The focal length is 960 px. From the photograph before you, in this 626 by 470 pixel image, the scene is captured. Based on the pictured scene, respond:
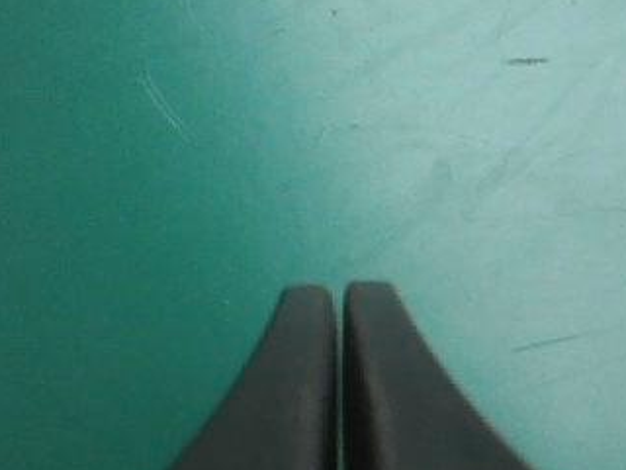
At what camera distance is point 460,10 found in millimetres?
215

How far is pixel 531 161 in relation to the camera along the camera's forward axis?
0.209 metres

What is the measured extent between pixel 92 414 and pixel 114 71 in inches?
2.97

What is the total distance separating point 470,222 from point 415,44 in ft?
0.138

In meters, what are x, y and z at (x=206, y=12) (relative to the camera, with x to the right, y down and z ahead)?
(-0.025, -0.052, 0.222)

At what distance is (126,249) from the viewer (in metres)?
0.216

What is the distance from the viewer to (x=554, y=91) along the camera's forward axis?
21.0cm

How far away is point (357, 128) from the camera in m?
0.214

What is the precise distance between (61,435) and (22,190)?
0.176ft

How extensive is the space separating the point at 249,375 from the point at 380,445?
0.017 metres

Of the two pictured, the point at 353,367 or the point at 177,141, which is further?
the point at 177,141

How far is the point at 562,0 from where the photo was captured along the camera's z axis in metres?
0.213

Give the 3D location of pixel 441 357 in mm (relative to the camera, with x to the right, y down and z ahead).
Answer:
(27, 25, 206)

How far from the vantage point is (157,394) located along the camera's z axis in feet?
0.694

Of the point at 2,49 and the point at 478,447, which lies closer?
the point at 478,447

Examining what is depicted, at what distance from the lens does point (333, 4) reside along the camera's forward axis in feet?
0.717

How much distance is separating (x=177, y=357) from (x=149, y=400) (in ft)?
0.034

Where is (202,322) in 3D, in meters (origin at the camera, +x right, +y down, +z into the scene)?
(-0.024, 0.018, 0.212)

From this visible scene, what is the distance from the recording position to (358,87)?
8.49 inches

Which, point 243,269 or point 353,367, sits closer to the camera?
point 353,367

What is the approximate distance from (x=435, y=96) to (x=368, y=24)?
0.023 metres
